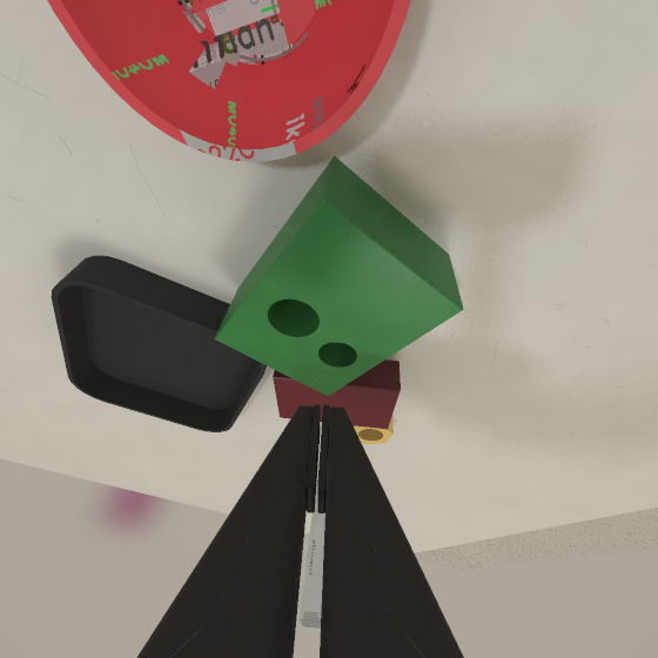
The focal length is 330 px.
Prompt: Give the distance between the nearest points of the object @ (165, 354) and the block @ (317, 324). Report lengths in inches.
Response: 0.5

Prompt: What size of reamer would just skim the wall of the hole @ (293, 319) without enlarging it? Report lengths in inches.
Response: 0.9

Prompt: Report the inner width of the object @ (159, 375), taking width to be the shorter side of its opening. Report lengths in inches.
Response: 4.6

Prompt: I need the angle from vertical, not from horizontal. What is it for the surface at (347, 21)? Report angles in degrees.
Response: 37

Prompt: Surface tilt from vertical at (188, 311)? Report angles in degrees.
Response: 0

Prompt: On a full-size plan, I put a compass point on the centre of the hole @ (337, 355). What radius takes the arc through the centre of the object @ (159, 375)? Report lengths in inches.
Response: 5.4

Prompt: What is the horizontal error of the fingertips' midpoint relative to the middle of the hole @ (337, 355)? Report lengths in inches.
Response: 0.9

